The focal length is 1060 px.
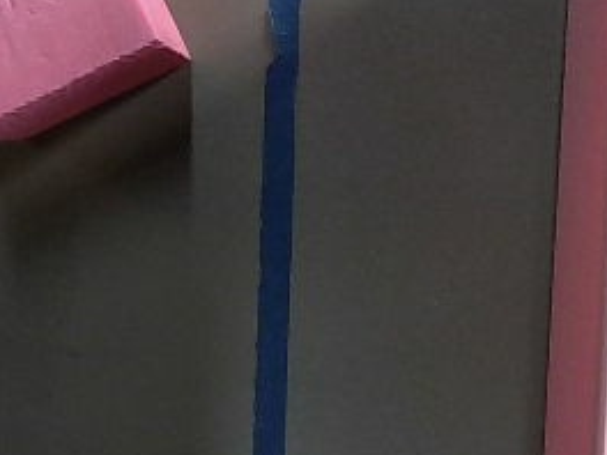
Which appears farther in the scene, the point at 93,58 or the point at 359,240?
the point at 359,240

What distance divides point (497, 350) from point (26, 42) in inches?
6.62

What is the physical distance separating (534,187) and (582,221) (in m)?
0.052

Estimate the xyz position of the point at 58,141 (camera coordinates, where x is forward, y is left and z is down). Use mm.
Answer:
(332, 77, -27)

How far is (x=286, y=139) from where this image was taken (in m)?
0.329

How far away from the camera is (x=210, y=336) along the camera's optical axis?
335mm

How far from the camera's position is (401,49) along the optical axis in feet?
1.070

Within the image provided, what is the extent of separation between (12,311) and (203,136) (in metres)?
0.082

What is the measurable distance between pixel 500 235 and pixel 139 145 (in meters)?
0.116

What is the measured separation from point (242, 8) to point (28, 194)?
0.089 meters

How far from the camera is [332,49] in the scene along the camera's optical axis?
327 millimetres

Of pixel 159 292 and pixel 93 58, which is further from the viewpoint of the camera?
pixel 159 292

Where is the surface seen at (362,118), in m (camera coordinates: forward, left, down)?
(0.328, -0.018, -0.034)

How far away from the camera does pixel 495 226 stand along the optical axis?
329mm

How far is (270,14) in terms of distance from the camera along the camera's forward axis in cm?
32.7

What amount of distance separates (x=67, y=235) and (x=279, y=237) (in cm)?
6.7

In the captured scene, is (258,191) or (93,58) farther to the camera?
(258,191)

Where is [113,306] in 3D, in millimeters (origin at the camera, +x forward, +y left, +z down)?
(335, 60, 25)

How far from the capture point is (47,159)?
1.091 ft

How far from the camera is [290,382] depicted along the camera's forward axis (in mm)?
335

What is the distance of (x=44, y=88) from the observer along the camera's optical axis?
0.274 metres
